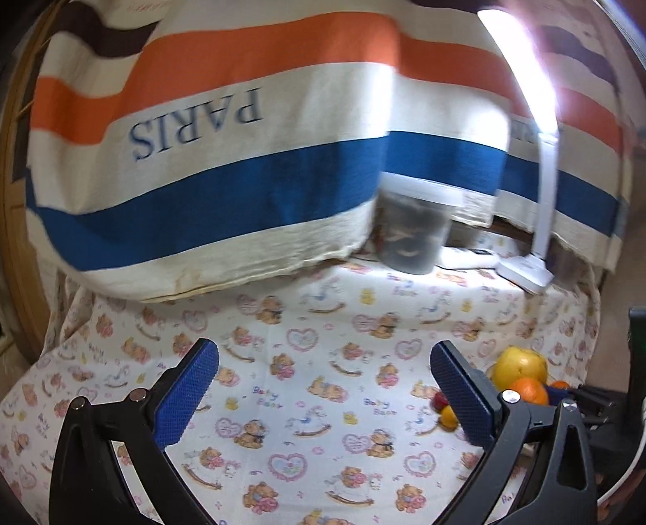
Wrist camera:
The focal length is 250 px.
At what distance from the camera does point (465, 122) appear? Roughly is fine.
10 inches.
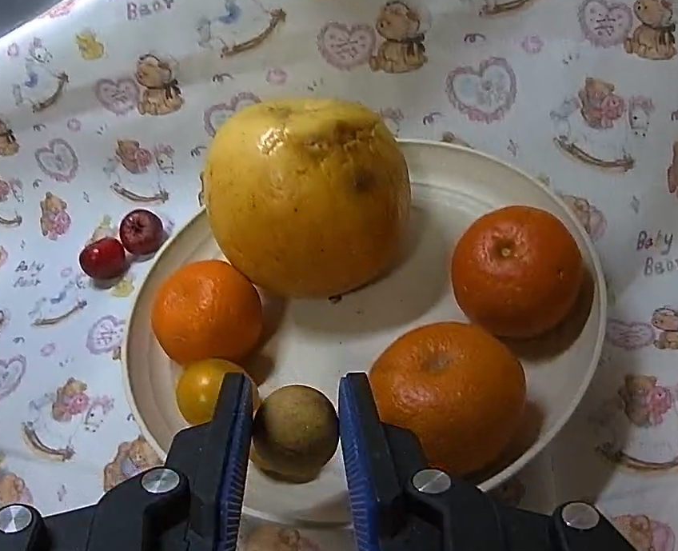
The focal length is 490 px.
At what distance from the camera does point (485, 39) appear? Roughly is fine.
8 inches.
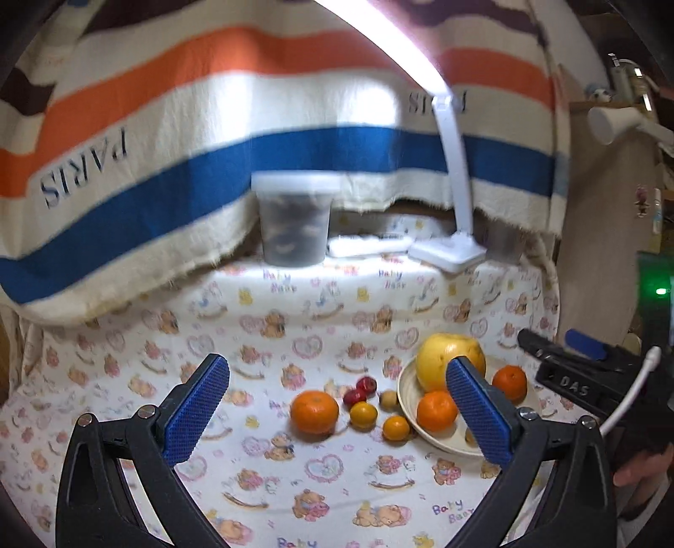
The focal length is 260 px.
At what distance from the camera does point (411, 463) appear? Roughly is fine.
8 inches.
